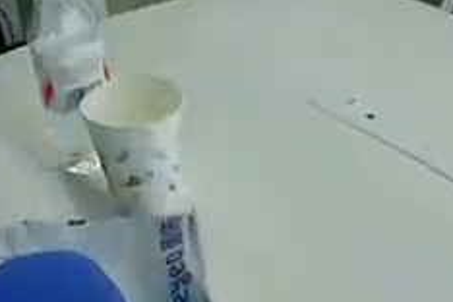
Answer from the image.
Q1. Width of the paper cup seen at (x=132, y=115) please. No need to be exact.
A1. 5 cm.

Q2. From this vantage point, how far off is the paper cup seen at (x=132, y=115)? No need to be exact.
A2. 28 cm.

